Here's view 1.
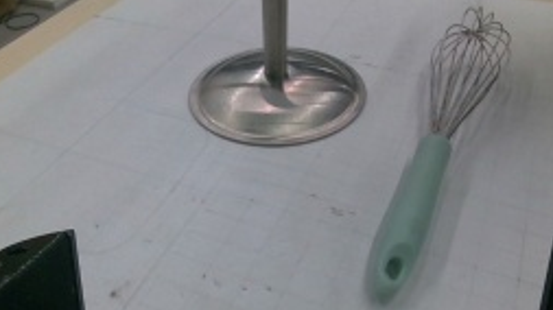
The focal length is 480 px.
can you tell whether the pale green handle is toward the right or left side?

right

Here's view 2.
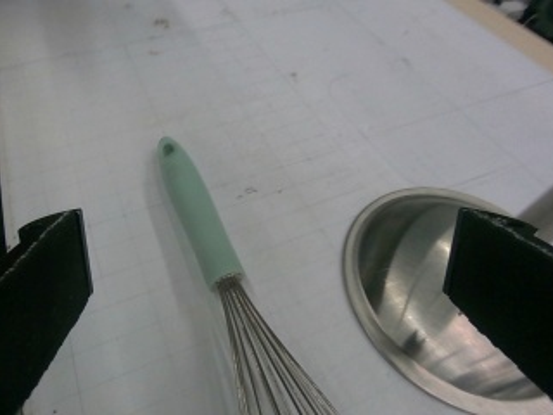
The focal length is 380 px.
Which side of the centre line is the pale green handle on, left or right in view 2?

left

